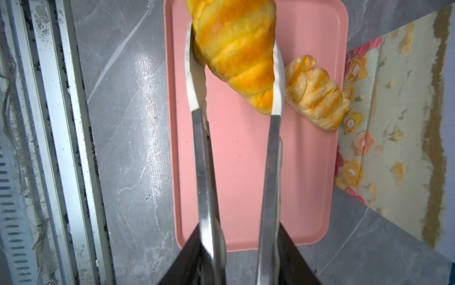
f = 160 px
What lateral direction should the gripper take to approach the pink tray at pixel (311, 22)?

Right.

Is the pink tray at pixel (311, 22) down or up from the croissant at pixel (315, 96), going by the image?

Up.

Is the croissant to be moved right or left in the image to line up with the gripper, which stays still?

Left.

